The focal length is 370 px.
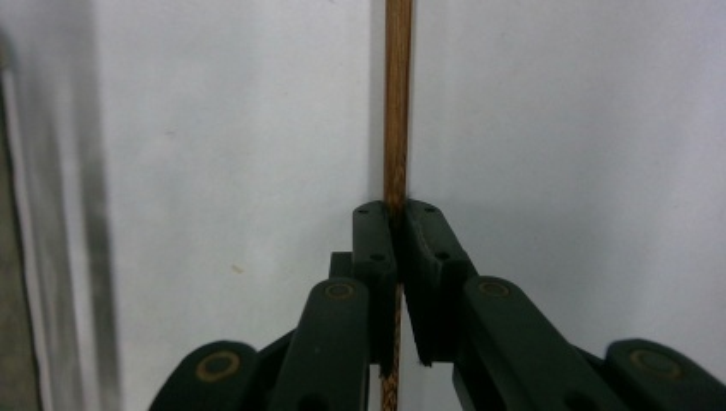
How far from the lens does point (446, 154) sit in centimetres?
10.5

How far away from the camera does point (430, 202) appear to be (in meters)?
0.105

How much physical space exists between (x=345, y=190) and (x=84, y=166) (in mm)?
77

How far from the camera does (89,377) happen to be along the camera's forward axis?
0.125 metres

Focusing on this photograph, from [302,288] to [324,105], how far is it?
5.6 centimetres

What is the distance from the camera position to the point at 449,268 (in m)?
0.070

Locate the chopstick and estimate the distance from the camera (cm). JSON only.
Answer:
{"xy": [396, 129], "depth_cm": 10.3}

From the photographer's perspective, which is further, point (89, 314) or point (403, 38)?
point (89, 314)

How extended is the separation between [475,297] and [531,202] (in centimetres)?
5.5

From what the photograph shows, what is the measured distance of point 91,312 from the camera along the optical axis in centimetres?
11.9

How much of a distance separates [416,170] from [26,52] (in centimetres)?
11.2

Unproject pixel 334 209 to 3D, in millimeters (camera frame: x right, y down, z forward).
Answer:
(-8, 1, 110)

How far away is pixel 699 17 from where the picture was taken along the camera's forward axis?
0.096 meters

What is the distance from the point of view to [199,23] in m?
0.099

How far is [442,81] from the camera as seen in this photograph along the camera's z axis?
3.97 inches

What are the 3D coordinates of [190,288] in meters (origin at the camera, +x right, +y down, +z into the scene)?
(-0.054, 0.026, 0.116)
